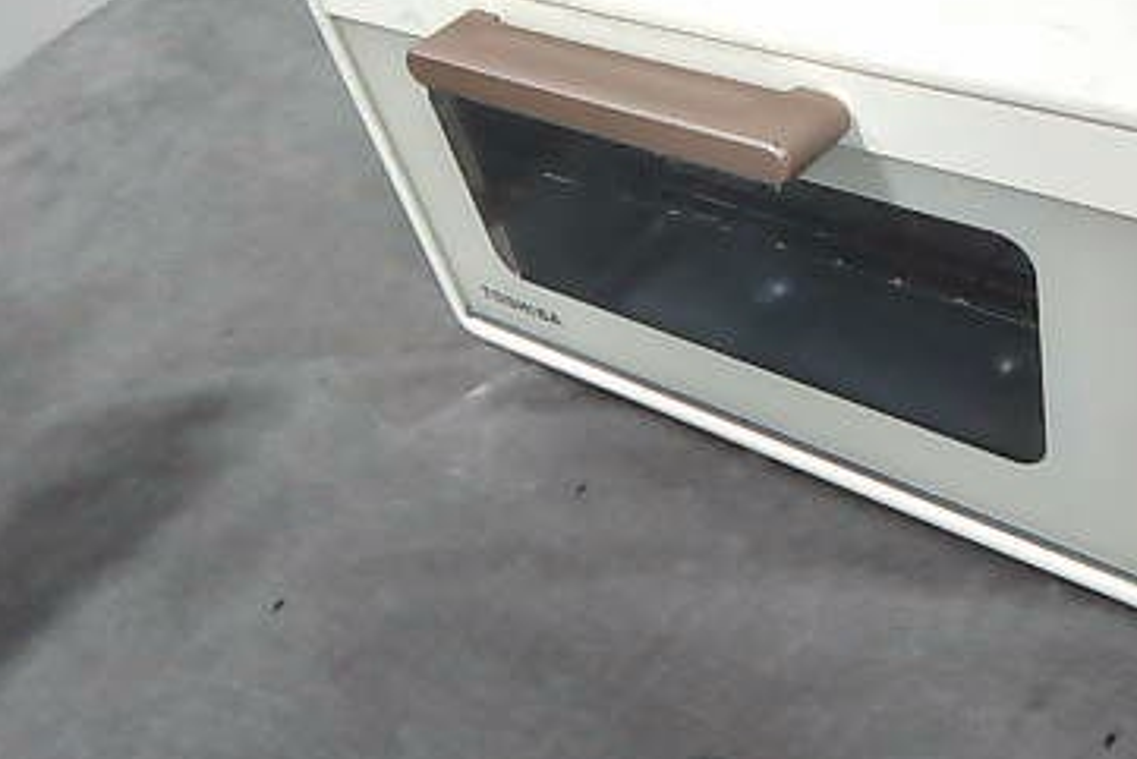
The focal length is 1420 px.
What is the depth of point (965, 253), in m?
0.369
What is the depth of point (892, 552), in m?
0.488
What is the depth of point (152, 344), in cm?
66.1
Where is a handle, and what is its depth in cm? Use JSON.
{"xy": [744, 130], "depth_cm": 34.7}
